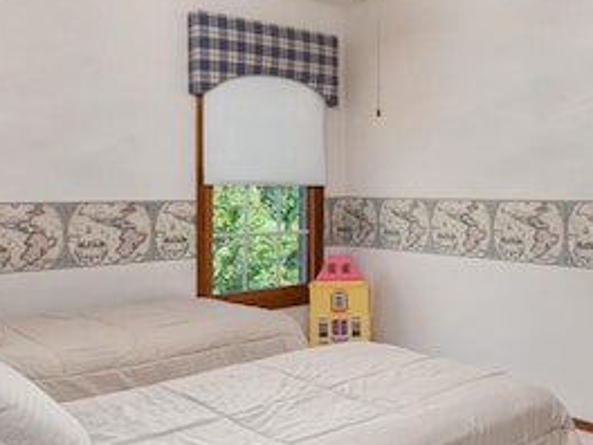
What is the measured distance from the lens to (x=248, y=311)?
142 inches

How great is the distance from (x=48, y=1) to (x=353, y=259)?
242 cm

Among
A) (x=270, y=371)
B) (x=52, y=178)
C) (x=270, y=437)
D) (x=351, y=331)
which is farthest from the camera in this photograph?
(x=351, y=331)

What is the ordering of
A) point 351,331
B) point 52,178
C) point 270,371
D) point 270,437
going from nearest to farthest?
point 270,437 < point 270,371 < point 52,178 < point 351,331

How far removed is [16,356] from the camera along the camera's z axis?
2780mm

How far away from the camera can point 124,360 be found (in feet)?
9.57

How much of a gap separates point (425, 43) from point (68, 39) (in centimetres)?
203

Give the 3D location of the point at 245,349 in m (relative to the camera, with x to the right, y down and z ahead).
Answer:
(-0.22, 0.59, 3.27)

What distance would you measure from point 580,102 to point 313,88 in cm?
185

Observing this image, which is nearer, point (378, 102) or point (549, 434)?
point (549, 434)

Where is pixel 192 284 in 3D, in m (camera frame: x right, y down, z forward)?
(-0.59, 0.36, 4.17)

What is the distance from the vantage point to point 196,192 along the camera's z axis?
417cm

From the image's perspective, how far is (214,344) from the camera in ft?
10.4

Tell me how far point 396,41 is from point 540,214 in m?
1.54

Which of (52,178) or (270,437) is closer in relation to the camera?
(270,437)

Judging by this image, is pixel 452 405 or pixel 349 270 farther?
pixel 349 270

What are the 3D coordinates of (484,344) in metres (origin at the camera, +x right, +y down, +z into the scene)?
(1.10, 0.71, 3.90)

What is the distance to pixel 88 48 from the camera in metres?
3.75

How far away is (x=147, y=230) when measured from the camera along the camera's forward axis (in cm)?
400

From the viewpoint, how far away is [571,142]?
3387mm

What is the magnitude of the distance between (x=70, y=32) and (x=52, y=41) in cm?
11

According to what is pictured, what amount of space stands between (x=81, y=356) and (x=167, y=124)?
1615 mm

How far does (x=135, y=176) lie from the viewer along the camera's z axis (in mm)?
3950
